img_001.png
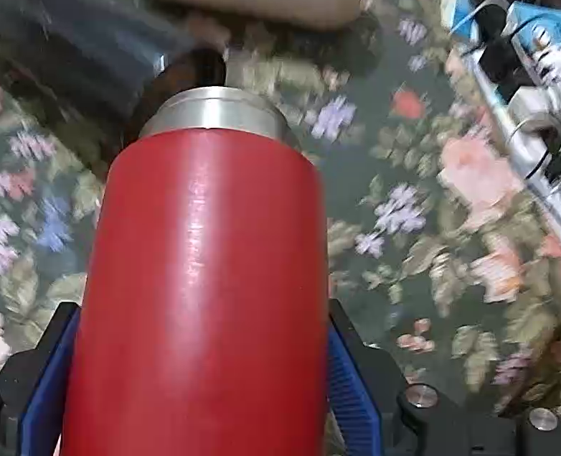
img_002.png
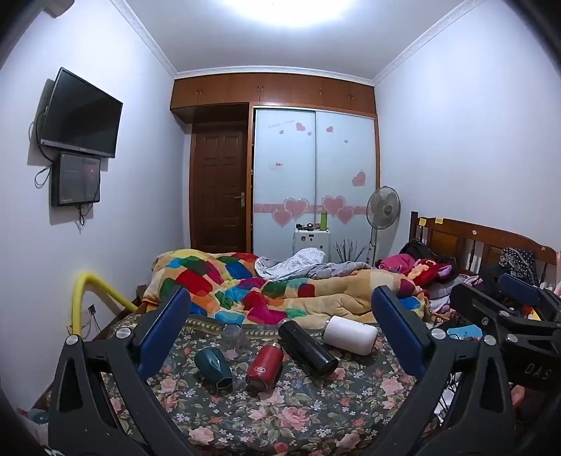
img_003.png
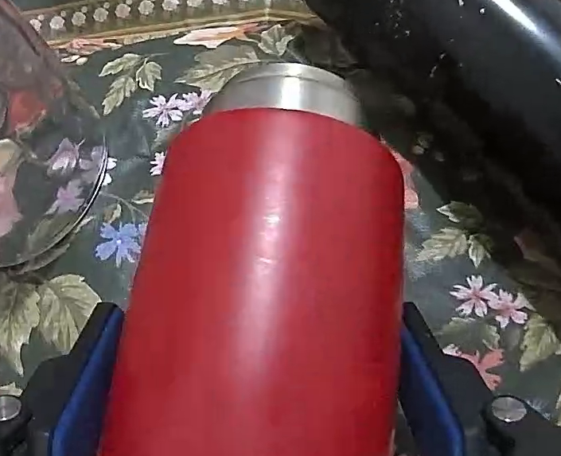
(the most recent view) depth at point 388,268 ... 9.7 cm.
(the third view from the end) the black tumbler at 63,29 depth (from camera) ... 15.4 cm.
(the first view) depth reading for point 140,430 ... 6.9 cm.
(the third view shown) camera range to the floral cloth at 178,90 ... 16.9 cm.
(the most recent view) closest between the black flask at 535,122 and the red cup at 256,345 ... The red cup.
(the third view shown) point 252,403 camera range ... 7.4 cm.
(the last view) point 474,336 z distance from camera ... 13.5 cm.
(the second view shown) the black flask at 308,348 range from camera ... 43.9 cm.
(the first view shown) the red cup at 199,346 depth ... 7.8 cm.
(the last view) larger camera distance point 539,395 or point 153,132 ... Point 153,132.
